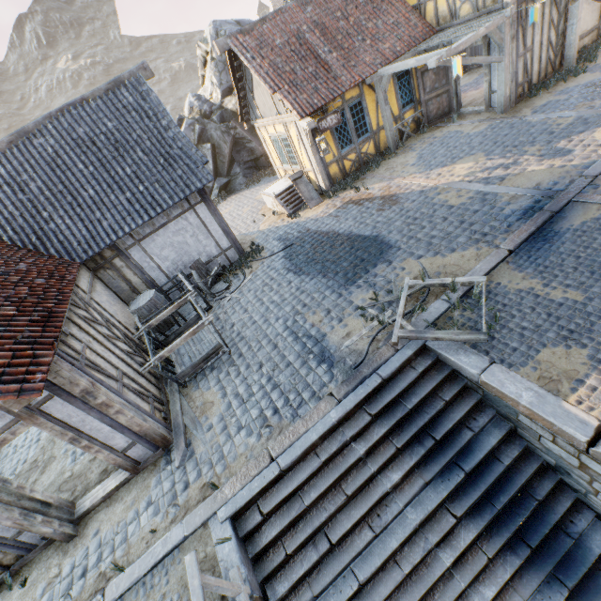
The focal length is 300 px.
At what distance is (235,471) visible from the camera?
5164 mm

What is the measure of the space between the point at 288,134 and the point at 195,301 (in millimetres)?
7621

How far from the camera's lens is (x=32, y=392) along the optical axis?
3.66 m

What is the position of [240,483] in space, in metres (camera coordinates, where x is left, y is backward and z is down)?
(0.98, -4.91, 2.99)

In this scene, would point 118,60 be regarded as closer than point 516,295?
No

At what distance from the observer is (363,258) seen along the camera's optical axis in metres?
8.04

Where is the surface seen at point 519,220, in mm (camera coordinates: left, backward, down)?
(-4885, -6695, -1789)

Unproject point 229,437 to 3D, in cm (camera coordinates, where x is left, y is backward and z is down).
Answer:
(135, -572, 260)

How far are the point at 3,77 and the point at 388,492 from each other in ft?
375

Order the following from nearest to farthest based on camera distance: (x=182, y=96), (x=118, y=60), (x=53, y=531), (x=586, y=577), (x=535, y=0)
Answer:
1. (x=586, y=577)
2. (x=53, y=531)
3. (x=535, y=0)
4. (x=182, y=96)
5. (x=118, y=60)

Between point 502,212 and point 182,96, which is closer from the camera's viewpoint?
point 502,212

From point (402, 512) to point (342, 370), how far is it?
2377 millimetres

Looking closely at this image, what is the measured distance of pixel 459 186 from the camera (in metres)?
8.63

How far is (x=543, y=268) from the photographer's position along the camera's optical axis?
5598 millimetres

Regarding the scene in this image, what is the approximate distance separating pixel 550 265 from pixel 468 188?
12.3 ft

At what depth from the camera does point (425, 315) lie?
19.1 feet

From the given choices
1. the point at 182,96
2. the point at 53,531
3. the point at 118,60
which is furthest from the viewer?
the point at 118,60

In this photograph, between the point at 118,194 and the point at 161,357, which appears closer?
the point at 161,357

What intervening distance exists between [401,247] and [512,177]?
3.56m

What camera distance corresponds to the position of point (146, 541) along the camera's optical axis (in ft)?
16.2

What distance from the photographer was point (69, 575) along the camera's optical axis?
5.05m

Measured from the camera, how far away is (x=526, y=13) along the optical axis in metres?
9.52

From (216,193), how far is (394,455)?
17251mm
